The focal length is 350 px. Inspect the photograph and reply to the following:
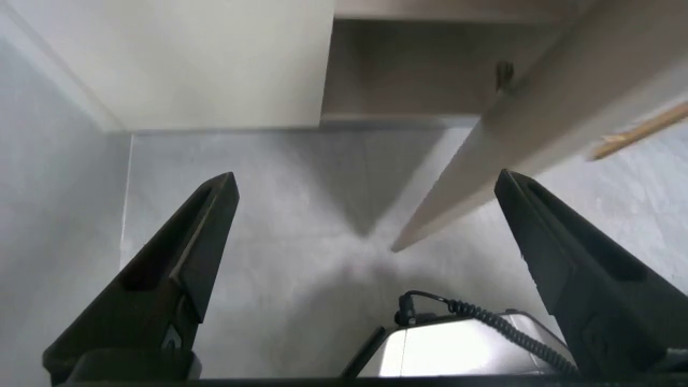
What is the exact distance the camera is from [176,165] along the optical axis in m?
0.817

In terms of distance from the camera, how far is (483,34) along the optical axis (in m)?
0.807

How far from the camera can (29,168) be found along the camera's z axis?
506 millimetres

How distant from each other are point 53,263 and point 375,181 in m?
0.653

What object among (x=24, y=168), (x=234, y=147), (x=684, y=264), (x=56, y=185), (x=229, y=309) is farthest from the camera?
(x=684, y=264)

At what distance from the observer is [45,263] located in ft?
1.758

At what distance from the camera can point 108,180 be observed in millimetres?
711

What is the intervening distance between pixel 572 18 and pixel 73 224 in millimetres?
898

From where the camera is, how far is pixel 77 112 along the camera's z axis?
61.2 centimetres

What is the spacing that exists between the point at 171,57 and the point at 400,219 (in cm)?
58.5

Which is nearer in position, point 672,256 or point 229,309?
point 229,309

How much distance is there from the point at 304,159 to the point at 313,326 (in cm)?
39.2

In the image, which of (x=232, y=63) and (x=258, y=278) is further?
(x=258, y=278)

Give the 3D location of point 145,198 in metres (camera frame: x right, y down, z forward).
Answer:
(-0.445, 0.002, 0.785)

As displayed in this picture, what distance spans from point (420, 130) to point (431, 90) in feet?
0.438

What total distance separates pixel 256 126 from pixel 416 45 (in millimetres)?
442

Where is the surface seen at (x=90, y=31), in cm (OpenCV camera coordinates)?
(-33.8, -22.3, 46.5)

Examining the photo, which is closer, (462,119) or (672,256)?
(462,119)

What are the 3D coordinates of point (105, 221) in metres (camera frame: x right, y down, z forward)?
(-0.478, 0.049, 0.701)

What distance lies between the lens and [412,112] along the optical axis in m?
0.795

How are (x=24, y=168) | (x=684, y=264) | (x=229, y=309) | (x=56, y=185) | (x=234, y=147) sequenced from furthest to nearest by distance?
1. (x=684, y=264)
2. (x=234, y=147)
3. (x=229, y=309)
4. (x=56, y=185)
5. (x=24, y=168)

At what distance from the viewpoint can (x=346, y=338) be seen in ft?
2.521

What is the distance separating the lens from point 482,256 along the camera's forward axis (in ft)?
2.831
